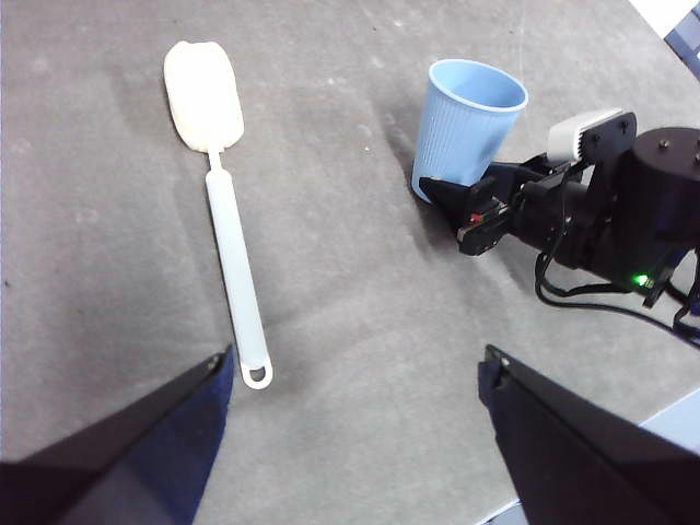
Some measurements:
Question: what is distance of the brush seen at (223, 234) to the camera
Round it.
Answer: It's roughly 36 cm from the lens.

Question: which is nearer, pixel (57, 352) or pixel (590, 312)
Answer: Pixel (57, 352) is nearer.

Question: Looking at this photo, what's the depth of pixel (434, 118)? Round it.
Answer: That's 38 cm.

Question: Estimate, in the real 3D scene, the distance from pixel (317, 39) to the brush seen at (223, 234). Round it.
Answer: It's about 29 cm.

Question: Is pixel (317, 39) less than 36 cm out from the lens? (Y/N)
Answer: N.

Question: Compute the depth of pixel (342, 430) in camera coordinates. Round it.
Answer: 33 cm from the camera.

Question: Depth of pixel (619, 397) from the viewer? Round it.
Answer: It's 43 cm away.

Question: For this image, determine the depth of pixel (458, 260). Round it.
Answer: 45 cm or so.

